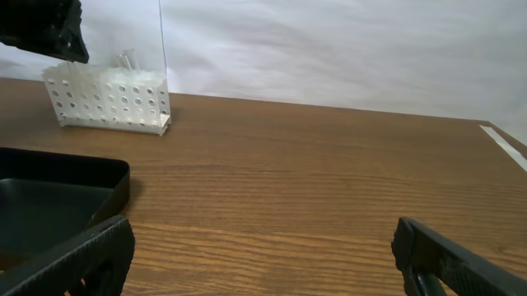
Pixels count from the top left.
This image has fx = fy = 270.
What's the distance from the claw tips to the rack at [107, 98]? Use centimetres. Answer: 43.0
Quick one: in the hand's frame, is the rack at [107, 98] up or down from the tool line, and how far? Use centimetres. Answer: down by 5.6
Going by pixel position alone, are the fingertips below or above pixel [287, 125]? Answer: below
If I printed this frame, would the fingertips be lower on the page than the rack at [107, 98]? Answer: yes
